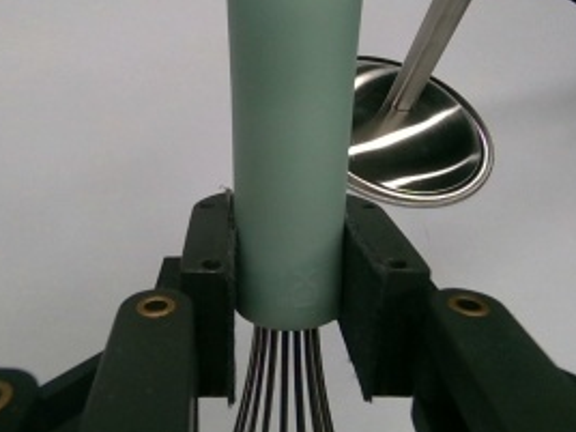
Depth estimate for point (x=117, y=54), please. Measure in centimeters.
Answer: 32.4 cm
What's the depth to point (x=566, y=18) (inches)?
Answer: 19.0 in
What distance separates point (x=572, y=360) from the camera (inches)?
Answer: 10.1 in
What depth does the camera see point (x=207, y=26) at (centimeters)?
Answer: 36.5 cm
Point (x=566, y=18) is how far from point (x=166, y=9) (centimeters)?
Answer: 38.8 cm
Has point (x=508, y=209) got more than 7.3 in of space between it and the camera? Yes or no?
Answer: Yes
